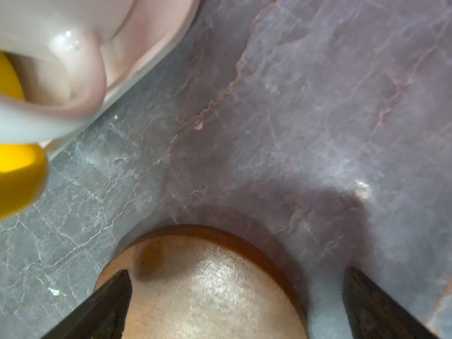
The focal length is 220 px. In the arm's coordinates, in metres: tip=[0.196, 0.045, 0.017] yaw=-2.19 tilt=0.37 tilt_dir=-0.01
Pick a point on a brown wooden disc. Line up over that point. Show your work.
Brown wooden disc: pixel (210, 308)
Spot straight below the gripper: (231, 283)
Offset right in the picture ≈ -0.008 m
Offset up in the picture ≈ -0.009 m
Picture right, in the arm's axes = (cos(yaw), sin(yaw)) = (cos(-2.19), sin(-2.19)) = (-0.580, -0.814)
Picture up, in the arm's axes = (-sin(yaw), cos(yaw)) = (0.814, -0.580)
Move = offset right × picture right + offset up × picture up = -0.008 × (-0.580, -0.814) + (-0.009) × (0.814, -0.580) = (-0.003, 0.012) m
Goal = tip + move = (0.196, 0.045) + (-0.003, 0.012) = (0.193, 0.057) m
Distance to move = √((-0.003)² + 0.012²) = 0.012 m
Already lined up (within 0.02 m)? 0.012 < 0.02, so yes
